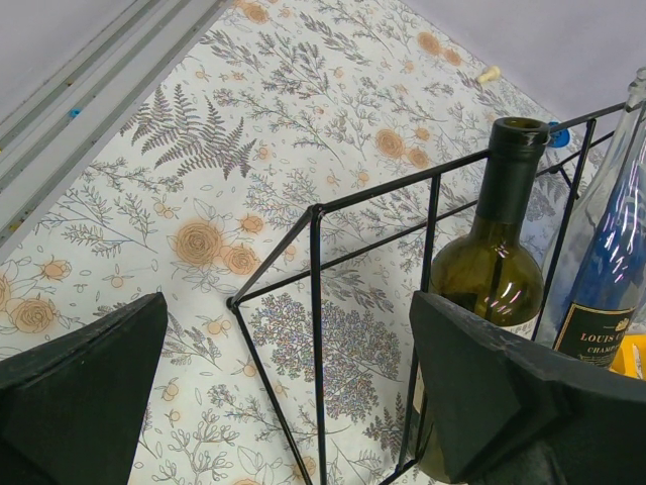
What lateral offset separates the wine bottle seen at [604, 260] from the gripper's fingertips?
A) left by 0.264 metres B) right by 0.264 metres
B)
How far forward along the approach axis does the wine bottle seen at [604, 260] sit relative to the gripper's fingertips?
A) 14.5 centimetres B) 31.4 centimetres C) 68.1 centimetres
A)
